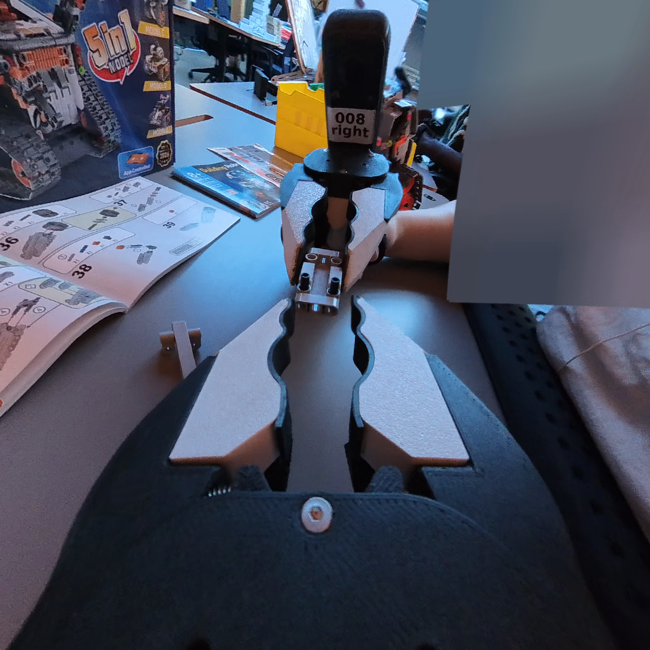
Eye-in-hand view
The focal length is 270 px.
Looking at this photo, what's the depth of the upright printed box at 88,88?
That's 22.3 cm.
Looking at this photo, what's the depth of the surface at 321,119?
That's 52.1 cm.
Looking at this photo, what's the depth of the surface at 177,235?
That's 26.4 cm.
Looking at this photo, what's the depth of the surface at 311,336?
That's 23.3 cm.
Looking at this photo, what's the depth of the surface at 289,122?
That's 53.5 cm.
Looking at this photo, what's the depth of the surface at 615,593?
That's 14.5 cm.
